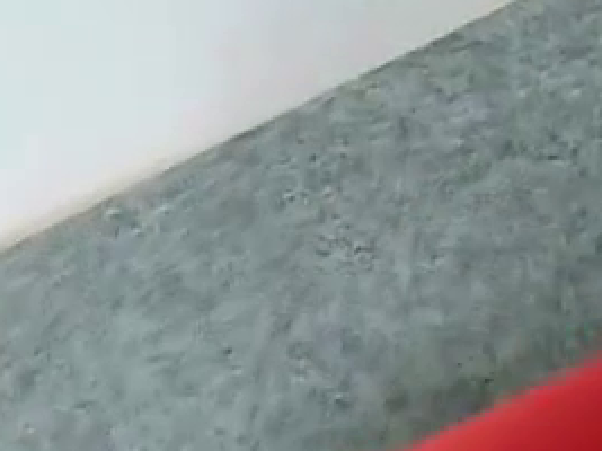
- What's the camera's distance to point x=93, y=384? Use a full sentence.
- The camera sees point x=93, y=384 at a depth of 28.2 centimetres.
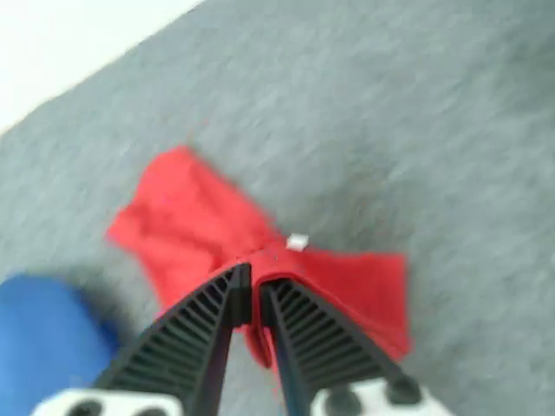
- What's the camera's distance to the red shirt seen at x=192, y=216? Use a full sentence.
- The camera sees the red shirt seen at x=192, y=216 at a depth of 33.1 centimetres.
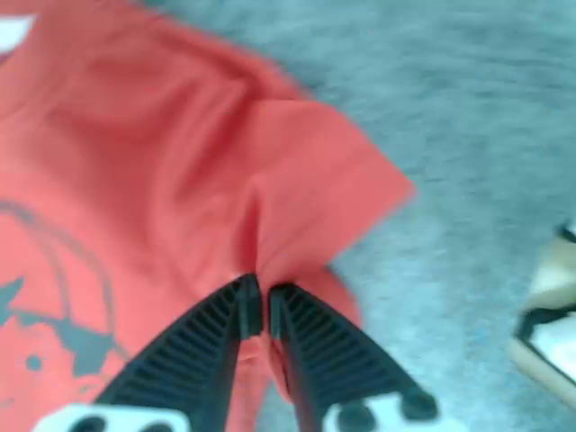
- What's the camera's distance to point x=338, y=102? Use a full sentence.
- The camera sees point x=338, y=102 at a depth of 16.6 centimetres.
